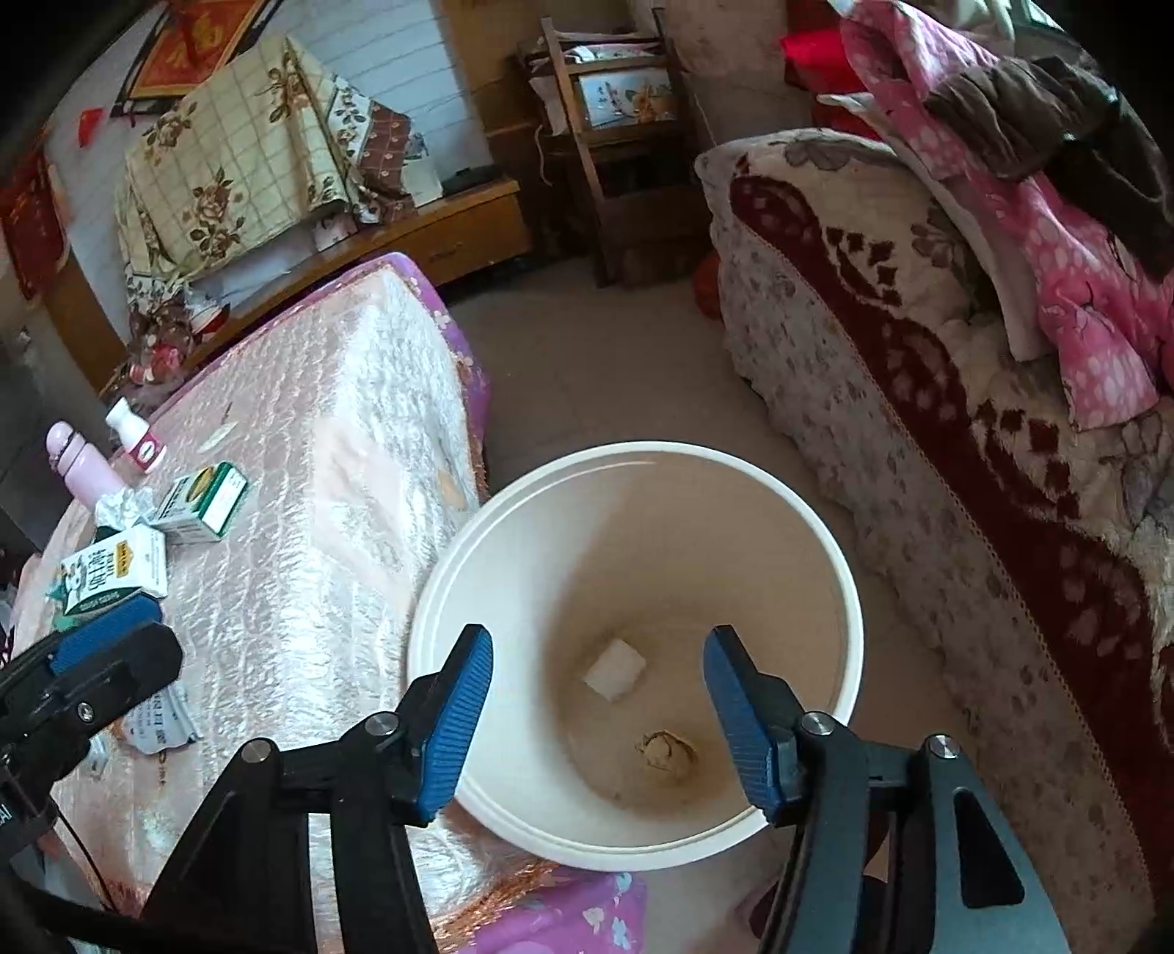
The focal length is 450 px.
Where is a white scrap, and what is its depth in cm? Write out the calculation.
Pixel: (615, 670)
Edges: (597, 657), (634, 685)
Span in pixels = sqrt((634 - 597)^2 + (685 - 657)^2) = 46 px
Actual span ≈ 4.8 cm
Depth = focal length * actual span / span in pixels = 450 * 4.8 / 46 = 47.0 cm
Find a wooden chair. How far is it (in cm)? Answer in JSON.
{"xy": [610, 147], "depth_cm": 95.2}
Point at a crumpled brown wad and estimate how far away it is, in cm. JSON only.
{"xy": [666, 753], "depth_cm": 37.8}
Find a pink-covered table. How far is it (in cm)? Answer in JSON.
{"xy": [323, 456], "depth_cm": 26.3}
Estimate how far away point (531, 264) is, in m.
1.506
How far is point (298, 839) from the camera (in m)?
0.054
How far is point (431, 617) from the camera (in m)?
0.273
